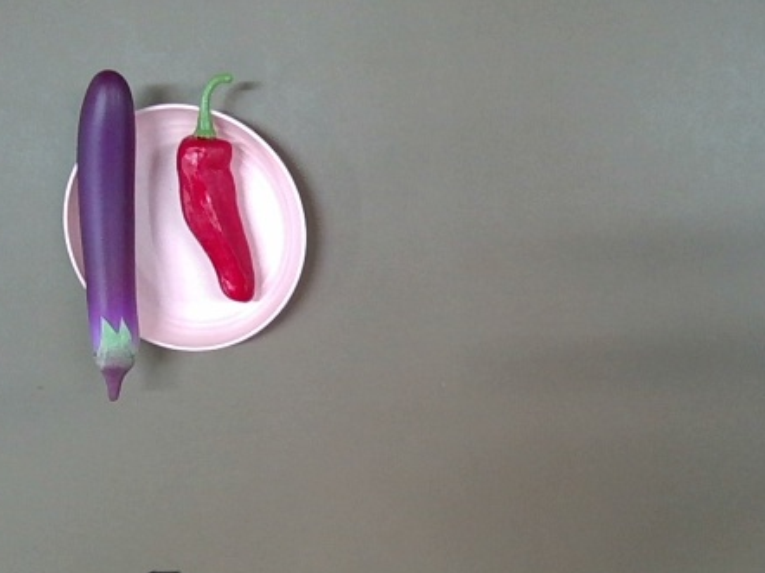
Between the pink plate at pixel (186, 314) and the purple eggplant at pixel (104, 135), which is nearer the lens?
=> The purple eggplant.
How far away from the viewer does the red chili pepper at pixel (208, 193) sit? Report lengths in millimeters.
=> Roughly 521 mm.
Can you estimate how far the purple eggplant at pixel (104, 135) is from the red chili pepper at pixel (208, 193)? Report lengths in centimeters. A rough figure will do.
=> Close to 8 cm.
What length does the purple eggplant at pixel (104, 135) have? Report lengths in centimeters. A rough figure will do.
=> Around 25 cm, longest side.
